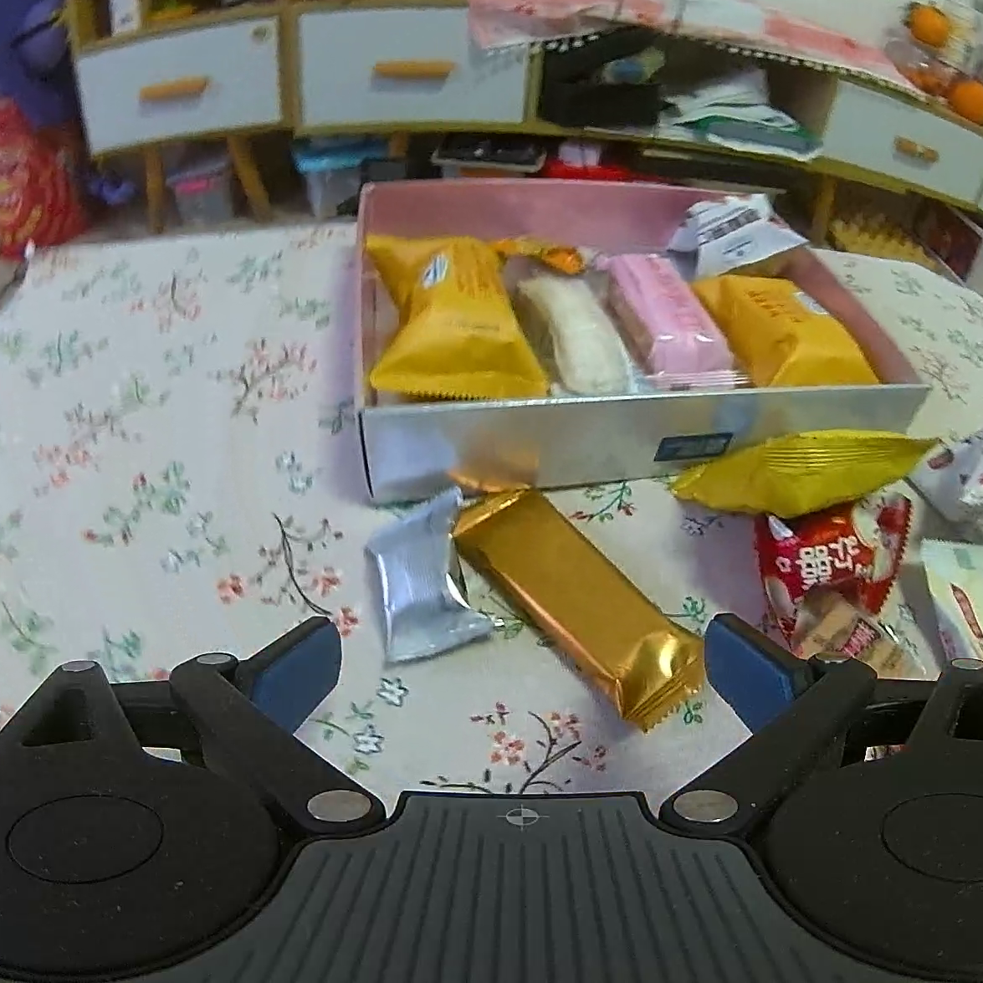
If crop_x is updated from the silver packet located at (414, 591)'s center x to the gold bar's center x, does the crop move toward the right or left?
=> right
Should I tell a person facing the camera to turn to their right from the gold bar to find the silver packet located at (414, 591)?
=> yes
